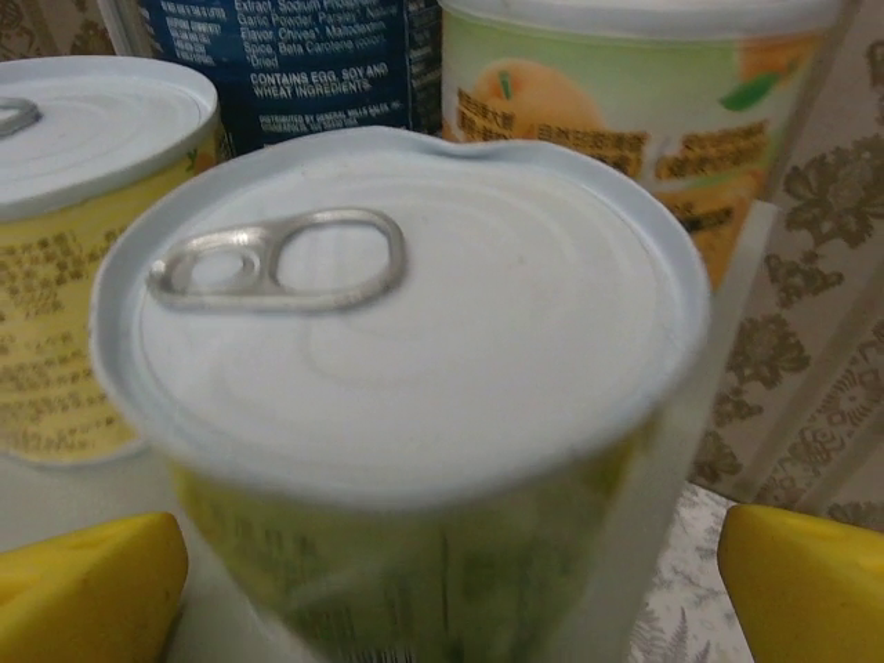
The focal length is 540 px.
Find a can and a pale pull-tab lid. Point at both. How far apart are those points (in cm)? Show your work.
Can: at (102, 134), depth ~ 9.9 cm
Pale pull-tab lid: at (256, 289), depth ~ 6.4 cm
Gap across the image ~ 5.2 cm
Depth gap = 9.9 - 6.4 = 3.5 cm
Straight-line distance = sqrt(gap across the image**2 + depth gap**2) = sqrt(5.2**2 + 3.5**2) = 6.3 cm
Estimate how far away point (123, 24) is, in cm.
53.4
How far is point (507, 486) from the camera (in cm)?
4.7
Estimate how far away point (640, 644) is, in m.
0.407
